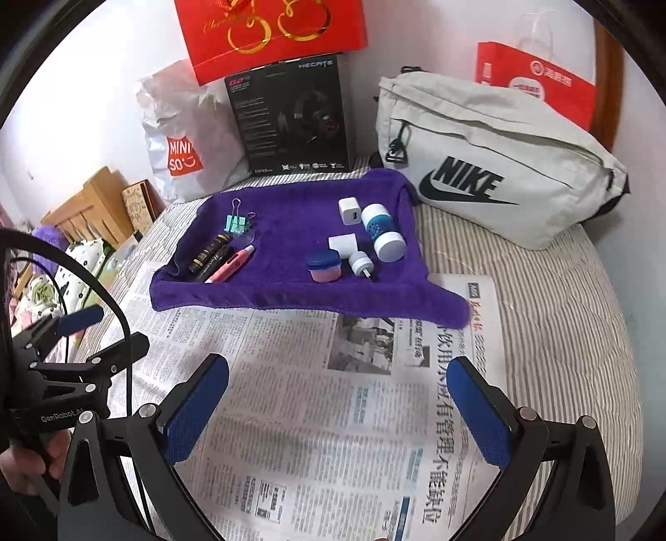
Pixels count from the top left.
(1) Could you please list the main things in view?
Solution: Purple cloth, small items, newspaper, bags, black box
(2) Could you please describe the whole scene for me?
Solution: A purple cloth lies on a striped bed cover, with pens, a binder clip, chargers and small containers resting on it. Newspaper is spread out in front, and several bags and a black box stand behind. Black gripper jaws with blue pads reach in from the bottom of the view.
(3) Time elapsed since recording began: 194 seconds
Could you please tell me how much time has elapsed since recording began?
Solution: 194 seconds
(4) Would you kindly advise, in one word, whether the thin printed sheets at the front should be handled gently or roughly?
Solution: Gently
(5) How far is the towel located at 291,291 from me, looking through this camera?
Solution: 25.3 cm
